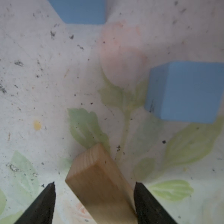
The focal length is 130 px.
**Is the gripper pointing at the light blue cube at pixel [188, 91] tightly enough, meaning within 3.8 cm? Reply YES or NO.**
NO

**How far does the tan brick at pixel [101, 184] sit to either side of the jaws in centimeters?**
right: 0.5

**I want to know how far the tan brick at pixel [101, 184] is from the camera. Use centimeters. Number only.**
8.4

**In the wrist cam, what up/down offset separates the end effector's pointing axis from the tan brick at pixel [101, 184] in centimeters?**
up: 1.3

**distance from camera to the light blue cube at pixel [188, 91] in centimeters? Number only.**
6.8

